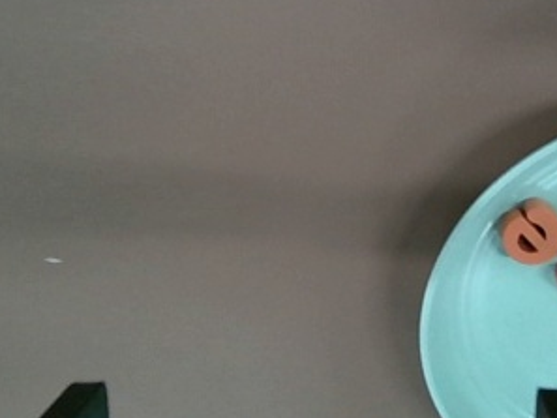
Compute the norm of the vector from the surface at x=441, y=400 to the surface at x=430, y=377. 14 millimeters.
Checking: how far is the surface at x=107, y=267 from my camera right now? 339 millimeters.
Camera-to-surface at x=419, y=278 range? 314 millimeters.
